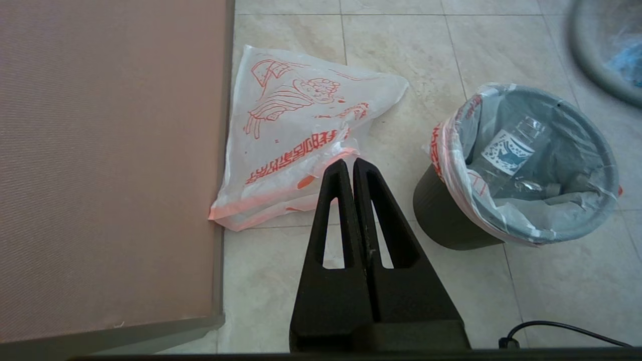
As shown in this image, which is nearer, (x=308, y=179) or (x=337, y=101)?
(x=308, y=179)

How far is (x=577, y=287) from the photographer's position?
703 mm

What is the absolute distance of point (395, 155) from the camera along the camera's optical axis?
793mm

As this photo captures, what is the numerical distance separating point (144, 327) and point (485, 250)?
2.186 feet

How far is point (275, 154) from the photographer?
539 mm

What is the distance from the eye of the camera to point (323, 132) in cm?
47.6

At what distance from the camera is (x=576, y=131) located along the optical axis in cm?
52.5

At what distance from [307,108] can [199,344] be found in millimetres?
475

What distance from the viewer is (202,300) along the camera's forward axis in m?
0.502

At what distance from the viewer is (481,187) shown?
456 millimetres

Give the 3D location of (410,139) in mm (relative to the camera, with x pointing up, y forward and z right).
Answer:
(108, 811, 216)

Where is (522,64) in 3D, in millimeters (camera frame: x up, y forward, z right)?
(341, 939, 574)

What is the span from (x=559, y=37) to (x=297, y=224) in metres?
0.981

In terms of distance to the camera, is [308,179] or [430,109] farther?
[430,109]

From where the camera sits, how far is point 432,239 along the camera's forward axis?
0.724m

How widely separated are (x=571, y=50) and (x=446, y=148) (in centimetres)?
82.5

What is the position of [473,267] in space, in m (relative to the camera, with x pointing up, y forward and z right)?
(-0.182, 0.707, 0.326)

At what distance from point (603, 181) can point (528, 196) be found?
0.107 metres

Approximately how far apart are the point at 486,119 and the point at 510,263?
0.357m

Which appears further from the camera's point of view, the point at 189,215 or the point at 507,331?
the point at 507,331

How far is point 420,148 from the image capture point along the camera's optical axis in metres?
0.806
